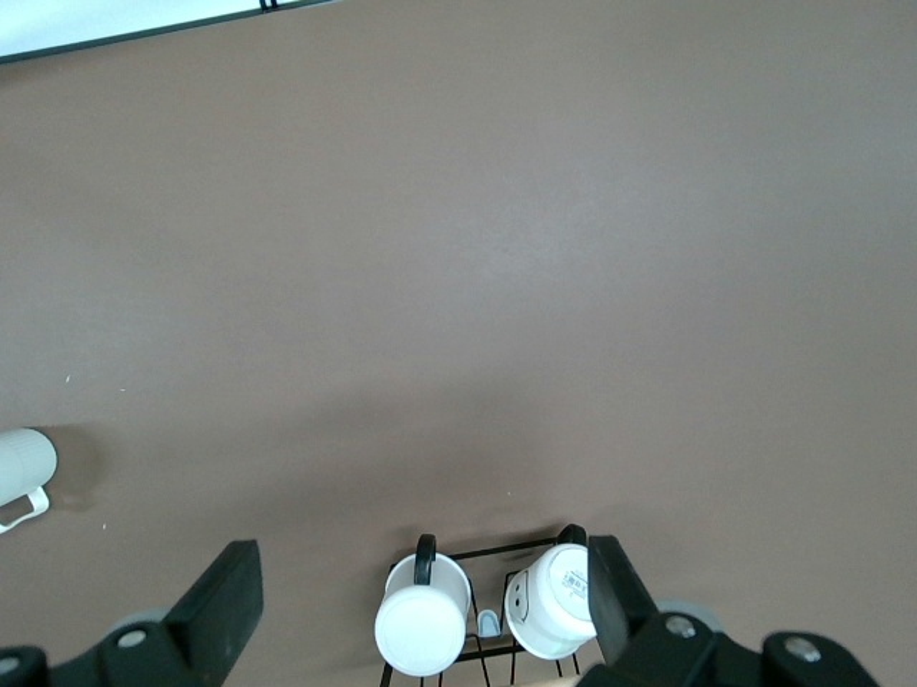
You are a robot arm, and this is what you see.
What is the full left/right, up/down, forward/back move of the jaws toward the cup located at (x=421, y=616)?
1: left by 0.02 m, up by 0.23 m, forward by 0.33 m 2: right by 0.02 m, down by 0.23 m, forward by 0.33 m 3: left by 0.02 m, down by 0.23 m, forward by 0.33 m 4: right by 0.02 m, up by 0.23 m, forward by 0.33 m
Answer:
3: left by 0.02 m, down by 0.23 m, forward by 0.33 m
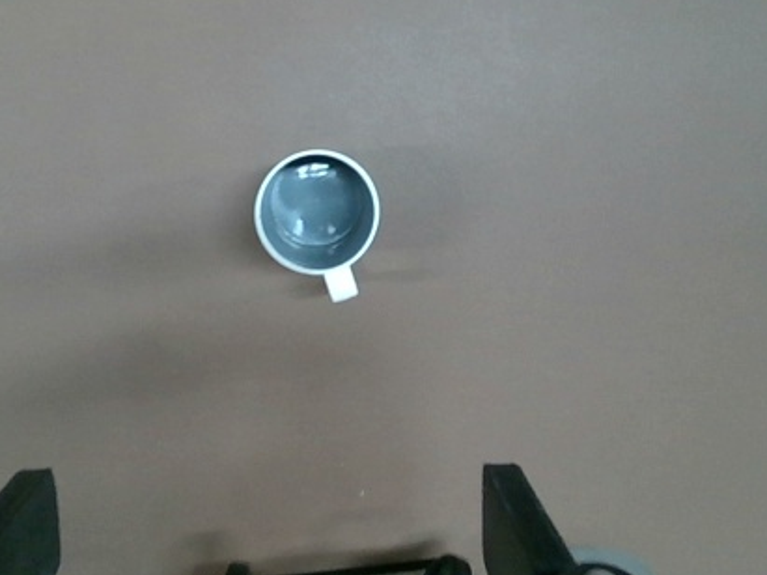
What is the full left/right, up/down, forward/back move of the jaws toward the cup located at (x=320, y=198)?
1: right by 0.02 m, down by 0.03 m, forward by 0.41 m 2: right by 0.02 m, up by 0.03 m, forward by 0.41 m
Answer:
2: right by 0.02 m, up by 0.03 m, forward by 0.41 m
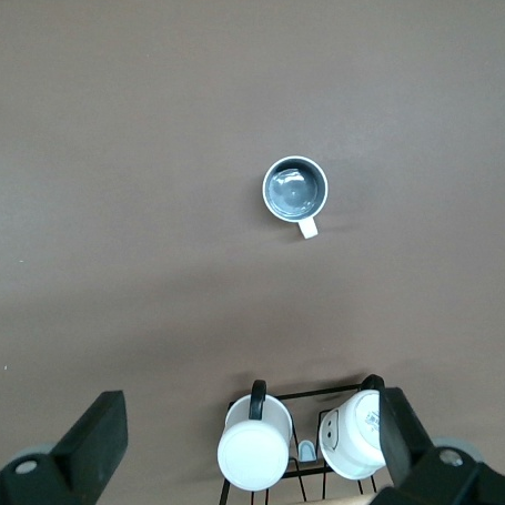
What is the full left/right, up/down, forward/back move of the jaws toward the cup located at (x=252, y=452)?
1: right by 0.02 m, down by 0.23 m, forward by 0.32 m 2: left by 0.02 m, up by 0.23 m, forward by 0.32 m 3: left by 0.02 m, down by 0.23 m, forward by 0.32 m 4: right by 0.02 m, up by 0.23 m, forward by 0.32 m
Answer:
3: left by 0.02 m, down by 0.23 m, forward by 0.32 m
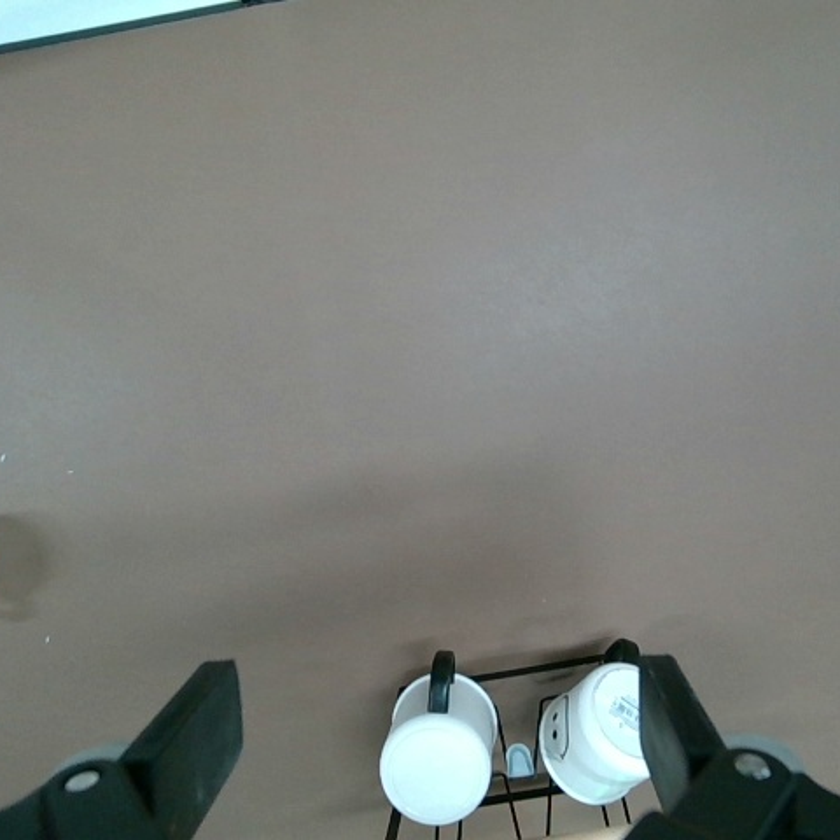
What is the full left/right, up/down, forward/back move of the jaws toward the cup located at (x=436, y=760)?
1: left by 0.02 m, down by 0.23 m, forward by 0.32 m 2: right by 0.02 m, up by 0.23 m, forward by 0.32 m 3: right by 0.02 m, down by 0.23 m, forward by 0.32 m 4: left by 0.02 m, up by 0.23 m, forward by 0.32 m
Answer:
1: left by 0.02 m, down by 0.23 m, forward by 0.32 m
